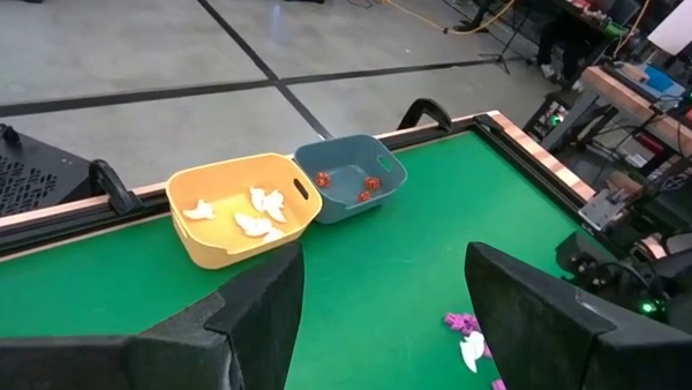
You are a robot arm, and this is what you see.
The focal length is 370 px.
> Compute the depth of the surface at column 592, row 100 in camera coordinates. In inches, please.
The camera is 52.7in from the surface at column 592, row 100.
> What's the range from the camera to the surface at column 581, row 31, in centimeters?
Close to 311.9cm.
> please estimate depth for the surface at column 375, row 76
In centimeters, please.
Roughly 238.3cm from the viewpoint.
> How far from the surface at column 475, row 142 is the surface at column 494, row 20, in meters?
Best guess: 3.369m.
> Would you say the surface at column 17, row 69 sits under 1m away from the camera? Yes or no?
no
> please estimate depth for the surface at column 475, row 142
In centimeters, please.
The depth is 81.5cm.
